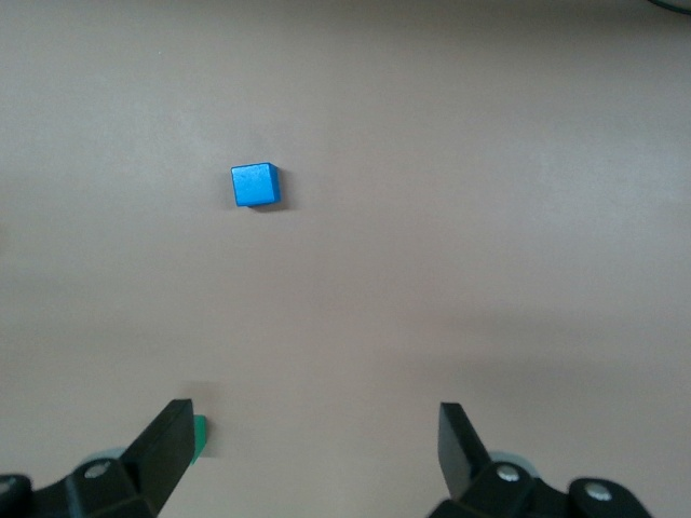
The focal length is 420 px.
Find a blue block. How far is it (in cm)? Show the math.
Position in the image: (255, 182)
Opposite edges: (234, 187), (277, 181)
Size in the image = √((277 - 234)² + (187 - 181)²) = 43 px
Physical size ≈ 5.5 cm
Depth = focal length · physical size / size in the image = 420 · 5.5 / 43 = 53.7 cm
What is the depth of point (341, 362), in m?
0.598
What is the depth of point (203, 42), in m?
0.546
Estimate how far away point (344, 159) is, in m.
0.563
